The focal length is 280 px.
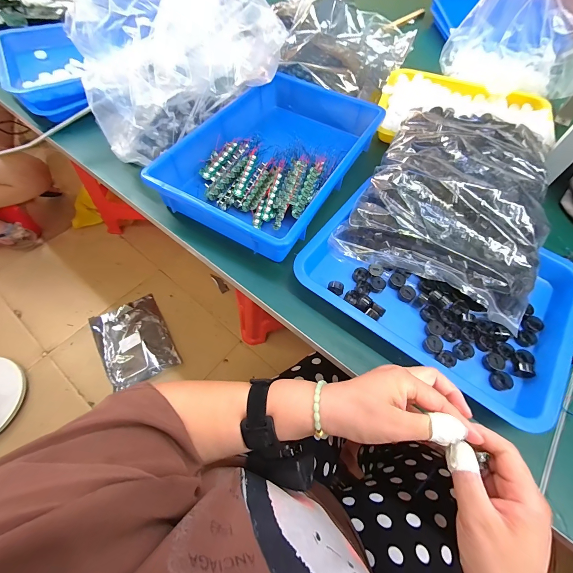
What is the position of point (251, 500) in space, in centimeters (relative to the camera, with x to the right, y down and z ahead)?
(-3.0, 18.3, 24.4)

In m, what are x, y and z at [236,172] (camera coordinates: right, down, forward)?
(-0.081, -0.185, 0.461)

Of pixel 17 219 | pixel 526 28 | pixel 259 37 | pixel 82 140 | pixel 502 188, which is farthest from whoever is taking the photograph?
pixel 17 219

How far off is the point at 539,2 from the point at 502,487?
872 mm

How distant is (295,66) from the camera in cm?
59.4

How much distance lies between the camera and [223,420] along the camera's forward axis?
0.928 ft

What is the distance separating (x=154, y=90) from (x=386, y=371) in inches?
19.44

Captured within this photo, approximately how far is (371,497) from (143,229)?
1279 mm

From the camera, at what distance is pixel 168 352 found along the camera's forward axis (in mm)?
1043

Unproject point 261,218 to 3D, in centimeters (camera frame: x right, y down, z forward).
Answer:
(-3.9, -10.4, 43.3)

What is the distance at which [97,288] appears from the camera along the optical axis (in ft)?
3.923

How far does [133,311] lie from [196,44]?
958 millimetres

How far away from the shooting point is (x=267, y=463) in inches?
12.07

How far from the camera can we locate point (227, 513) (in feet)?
0.736

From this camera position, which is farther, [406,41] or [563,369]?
[406,41]

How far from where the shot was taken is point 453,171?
38.7 cm

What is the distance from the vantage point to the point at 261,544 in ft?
0.690

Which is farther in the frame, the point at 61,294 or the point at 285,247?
the point at 61,294

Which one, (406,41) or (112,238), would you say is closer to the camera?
(406,41)

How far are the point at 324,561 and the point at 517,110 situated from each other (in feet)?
2.749

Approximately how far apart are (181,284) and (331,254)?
3.090ft

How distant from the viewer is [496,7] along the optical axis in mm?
598

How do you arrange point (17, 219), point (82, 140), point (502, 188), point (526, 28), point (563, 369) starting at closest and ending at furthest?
point (563, 369) → point (502, 188) → point (82, 140) → point (526, 28) → point (17, 219)
